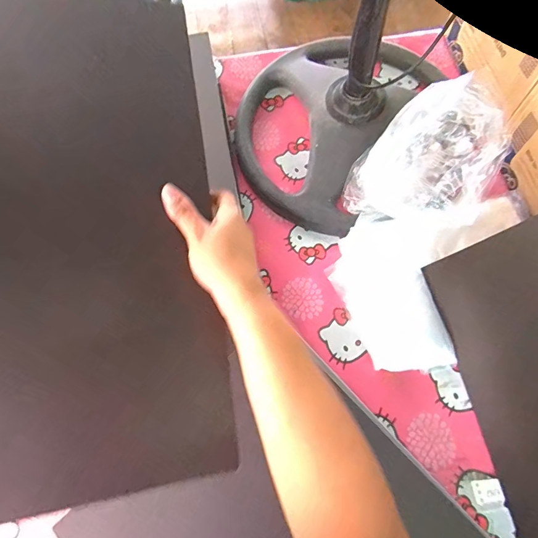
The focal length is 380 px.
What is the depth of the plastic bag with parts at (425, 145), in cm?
56.5
